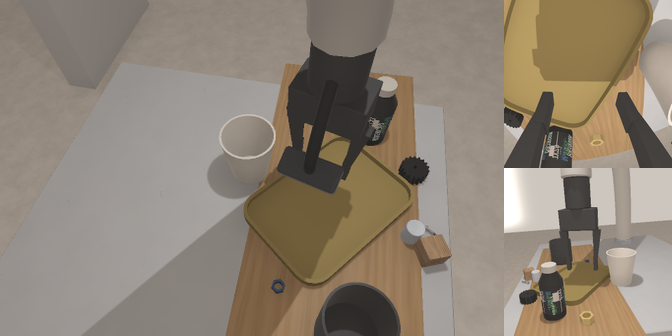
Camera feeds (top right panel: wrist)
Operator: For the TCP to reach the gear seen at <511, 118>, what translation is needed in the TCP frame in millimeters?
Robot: 120 mm to the left, 72 mm down and 32 mm forward, relative to the hand.
